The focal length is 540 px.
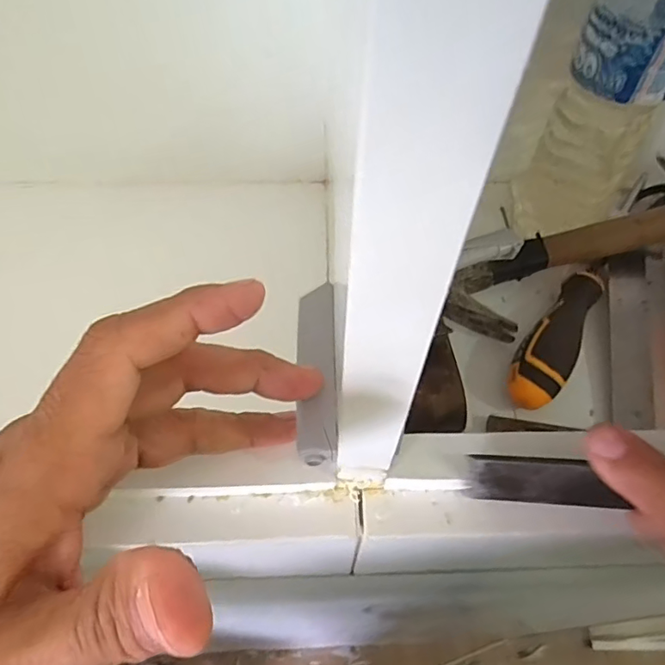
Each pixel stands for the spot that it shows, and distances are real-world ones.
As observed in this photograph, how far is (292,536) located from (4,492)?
0.116 meters

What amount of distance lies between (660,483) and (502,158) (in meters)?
0.328

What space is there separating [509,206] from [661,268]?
0.119 meters

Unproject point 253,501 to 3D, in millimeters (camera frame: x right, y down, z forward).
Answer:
(-34, 73, 227)

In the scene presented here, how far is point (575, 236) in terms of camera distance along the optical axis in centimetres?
36.3

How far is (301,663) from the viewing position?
4.152 ft

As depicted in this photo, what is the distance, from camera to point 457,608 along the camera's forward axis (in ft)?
4.163

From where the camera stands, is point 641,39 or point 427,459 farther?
point 641,39

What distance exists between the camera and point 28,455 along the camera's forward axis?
5.66 inches

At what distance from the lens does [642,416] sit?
331mm

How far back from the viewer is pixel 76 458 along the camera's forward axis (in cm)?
14.9

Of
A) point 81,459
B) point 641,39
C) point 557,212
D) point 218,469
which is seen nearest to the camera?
point 81,459

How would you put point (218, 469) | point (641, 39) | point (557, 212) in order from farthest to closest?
point (557, 212) → point (641, 39) → point (218, 469)

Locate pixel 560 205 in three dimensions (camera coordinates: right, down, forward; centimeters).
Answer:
(15.9, -8.7, 38.1)

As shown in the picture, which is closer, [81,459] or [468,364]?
[81,459]

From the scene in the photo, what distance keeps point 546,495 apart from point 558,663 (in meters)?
1.378

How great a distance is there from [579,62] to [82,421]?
320 millimetres

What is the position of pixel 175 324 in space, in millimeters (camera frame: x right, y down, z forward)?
(-46, -1, 162)

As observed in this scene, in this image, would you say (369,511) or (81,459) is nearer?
(81,459)

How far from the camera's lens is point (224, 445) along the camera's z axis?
20.9 cm

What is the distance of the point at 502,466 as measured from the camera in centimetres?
21.0

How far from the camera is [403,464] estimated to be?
222 mm

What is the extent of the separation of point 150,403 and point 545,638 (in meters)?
1.456
